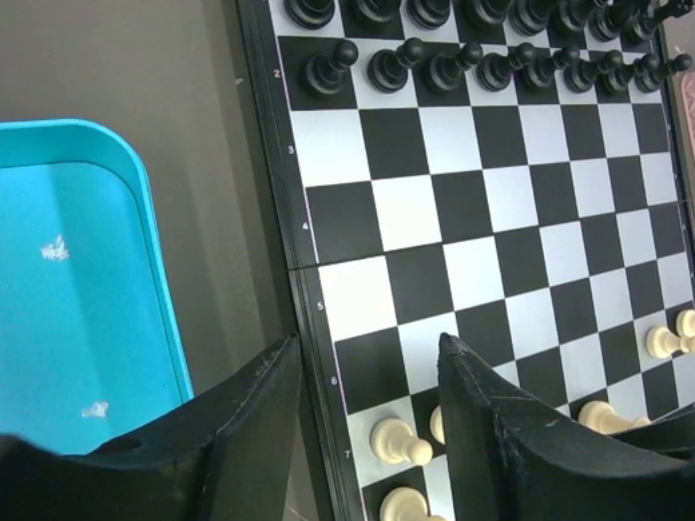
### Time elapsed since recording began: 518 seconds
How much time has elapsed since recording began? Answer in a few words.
518 seconds

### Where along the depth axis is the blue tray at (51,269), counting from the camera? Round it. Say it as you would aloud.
eight inches

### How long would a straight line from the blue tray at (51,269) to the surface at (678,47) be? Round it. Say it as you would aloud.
nineteen inches

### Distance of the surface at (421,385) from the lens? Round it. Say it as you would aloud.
ten inches

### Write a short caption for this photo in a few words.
Robot gripper over a chessboard

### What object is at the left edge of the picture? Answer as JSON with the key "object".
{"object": "blue tray"}

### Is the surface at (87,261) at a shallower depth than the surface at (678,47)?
yes

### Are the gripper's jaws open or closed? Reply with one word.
Open

